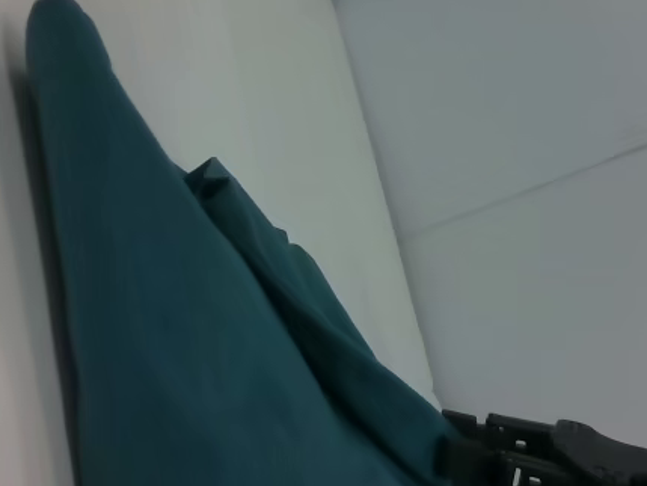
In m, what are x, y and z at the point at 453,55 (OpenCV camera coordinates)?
(0.155, -0.225, 1.102)

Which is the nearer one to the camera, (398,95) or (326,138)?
(326,138)

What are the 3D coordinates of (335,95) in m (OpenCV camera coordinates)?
(0.013, -0.158, 0.984)

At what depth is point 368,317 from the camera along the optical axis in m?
0.756

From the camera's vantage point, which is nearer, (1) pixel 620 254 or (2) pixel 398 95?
(1) pixel 620 254

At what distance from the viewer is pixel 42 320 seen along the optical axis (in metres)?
0.290

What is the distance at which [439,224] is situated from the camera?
1028 mm

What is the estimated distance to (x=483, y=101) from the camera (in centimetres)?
106.3

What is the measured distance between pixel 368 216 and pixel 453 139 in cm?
19.5

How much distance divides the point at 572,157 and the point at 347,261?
0.356 metres

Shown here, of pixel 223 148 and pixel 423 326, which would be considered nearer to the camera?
pixel 223 148

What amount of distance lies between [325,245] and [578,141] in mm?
417

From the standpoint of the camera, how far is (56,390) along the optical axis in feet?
0.929

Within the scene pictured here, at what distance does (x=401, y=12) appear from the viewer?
1.155 m

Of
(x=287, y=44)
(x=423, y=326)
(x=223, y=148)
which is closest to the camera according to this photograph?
(x=223, y=148)

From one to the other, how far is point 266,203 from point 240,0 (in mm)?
210

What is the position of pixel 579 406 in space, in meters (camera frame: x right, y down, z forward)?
(0.245, 0.157, 0.889)

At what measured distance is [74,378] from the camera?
0.296 m

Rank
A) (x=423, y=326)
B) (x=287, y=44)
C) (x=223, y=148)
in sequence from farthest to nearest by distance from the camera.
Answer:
(x=423, y=326)
(x=287, y=44)
(x=223, y=148)

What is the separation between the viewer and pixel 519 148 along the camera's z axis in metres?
1.022

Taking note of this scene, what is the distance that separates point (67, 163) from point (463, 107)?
817 millimetres

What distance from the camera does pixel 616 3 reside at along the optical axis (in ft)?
3.395

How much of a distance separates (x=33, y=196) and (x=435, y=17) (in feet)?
2.925
